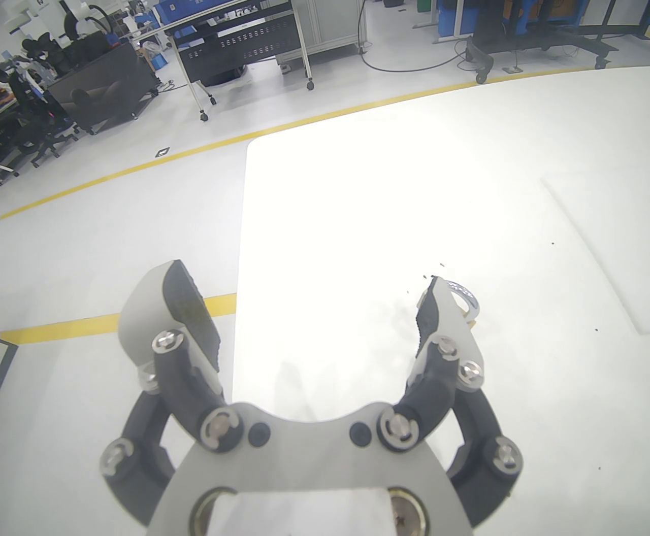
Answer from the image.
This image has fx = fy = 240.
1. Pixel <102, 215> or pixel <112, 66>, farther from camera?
pixel <112, 66>
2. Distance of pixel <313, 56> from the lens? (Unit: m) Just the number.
2.76
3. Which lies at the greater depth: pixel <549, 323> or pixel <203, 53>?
pixel <203, 53>
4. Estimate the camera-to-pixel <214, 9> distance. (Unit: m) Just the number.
1.65
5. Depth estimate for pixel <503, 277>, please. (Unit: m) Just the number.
0.25
